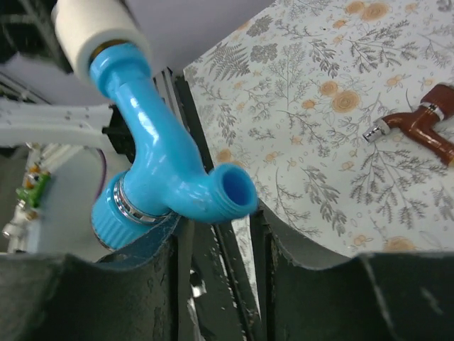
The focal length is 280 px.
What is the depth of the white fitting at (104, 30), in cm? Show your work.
Real size ≈ 3.6 cm
Edge pixels: (61, 46), (133, 20)
Size in pixels = √((133 − 61)² + (46 − 20)²) = 77 px
Distance = focal length × real size / size in pixels = 280 × 3.6 / 77 = 13.1 cm
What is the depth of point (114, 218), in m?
0.125
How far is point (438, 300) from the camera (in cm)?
3.1
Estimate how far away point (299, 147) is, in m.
0.417
